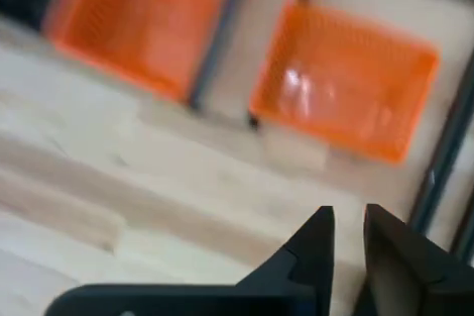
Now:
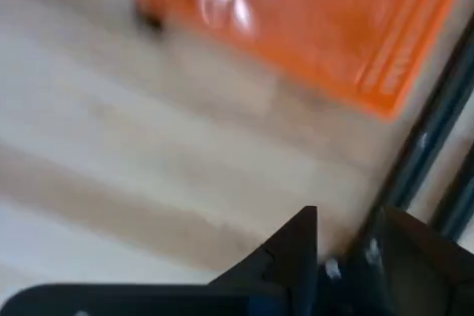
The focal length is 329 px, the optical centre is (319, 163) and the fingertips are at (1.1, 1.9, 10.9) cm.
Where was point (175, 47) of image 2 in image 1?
[268, 137]
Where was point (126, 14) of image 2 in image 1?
[242, 122]
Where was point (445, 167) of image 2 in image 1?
[456, 195]
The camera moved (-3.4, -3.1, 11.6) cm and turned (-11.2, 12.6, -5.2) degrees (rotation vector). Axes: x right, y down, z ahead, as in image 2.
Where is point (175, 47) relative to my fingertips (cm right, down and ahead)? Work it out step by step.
Match in image 1: (268, 137)
Lens distortion: small, but the parallax is too slight for a reliable depth
Depth: about 21.8 cm
Right of the camera = (x - centre x) * depth / focal length = (175 - 319) * 21.8 / 329 = -9.5 cm
Down from the camera = (y - centre y) * depth / focal length = (47 - 163) * 21.8 / 329 = -7.7 cm
From the fingertips = (right, down, depth) - fingertips = (-9.5, -7.7, 21.8) - (1.1, 1.9, 10.9) = (-10.6, -9.6, 10.9) cm
Between the fingers? no
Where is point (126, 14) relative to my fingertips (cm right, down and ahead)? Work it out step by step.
Match in image 1: (242, 122)
Lens distortion: small, but the parallax is too slight for a reliable depth
Depth: about 20.9 cm
Right of the camera: about -12.4 cm
Down from the camera: about -9.6 cm
From the fingertips = (right, down, depth) - fingertips = (-12.4, -9.6, 20.9) - (1.1, 1.9, 10.9) = (-13.5, -11.5, 10.0) cm
Between the fingers? no
